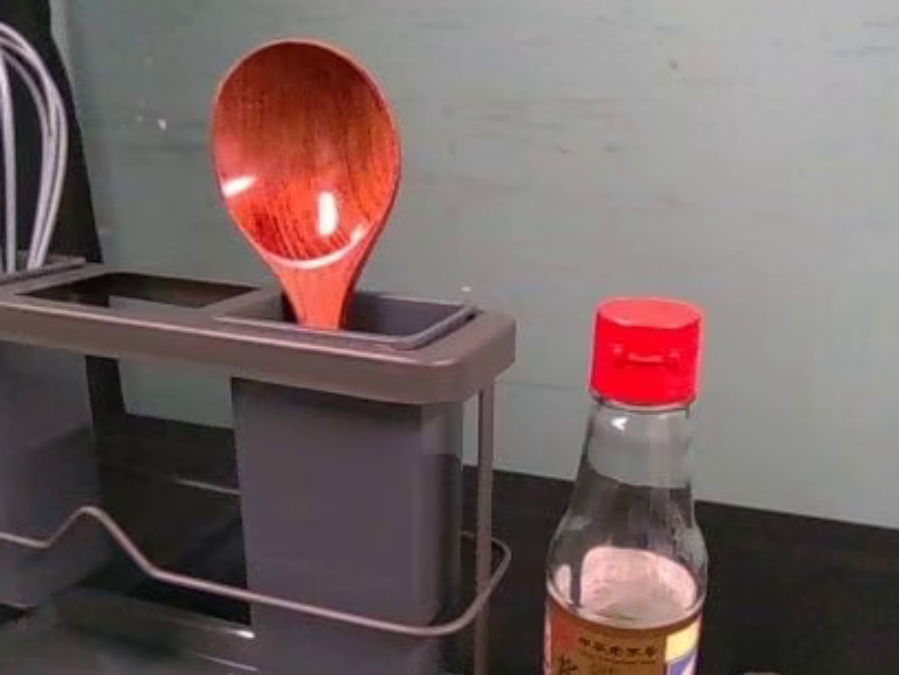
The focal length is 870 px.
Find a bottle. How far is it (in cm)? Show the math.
Position in the image: (626, 605)
Opposite edges: (546, 568), (705, 578)
Size in the image = sqrt((705 - 546)**2 + (578 - 568)**2) = 159 px
Real size ~ 4.5 cm
Distance = focal length * real size / size in the image = 870 * 4.5 / 159 = 24.6 cm
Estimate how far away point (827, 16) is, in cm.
68.0
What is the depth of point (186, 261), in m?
0.910
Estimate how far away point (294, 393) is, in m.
0.240
